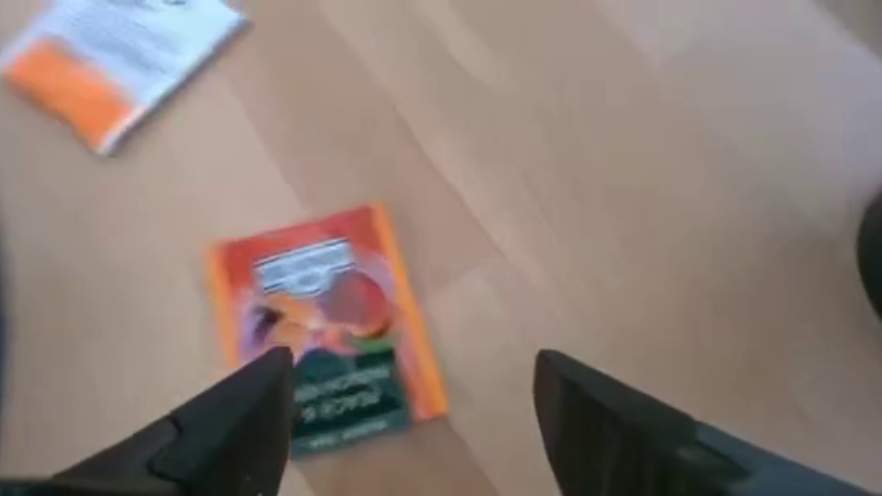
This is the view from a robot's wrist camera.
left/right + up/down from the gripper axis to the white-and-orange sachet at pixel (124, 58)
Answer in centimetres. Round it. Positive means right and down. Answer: -11, -7
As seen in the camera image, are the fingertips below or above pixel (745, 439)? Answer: above
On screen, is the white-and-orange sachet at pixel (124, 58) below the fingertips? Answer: no
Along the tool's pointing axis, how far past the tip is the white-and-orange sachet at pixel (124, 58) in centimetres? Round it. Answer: 14
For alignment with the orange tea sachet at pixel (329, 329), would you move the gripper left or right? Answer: left
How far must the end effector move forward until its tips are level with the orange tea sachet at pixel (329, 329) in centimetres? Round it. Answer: 7
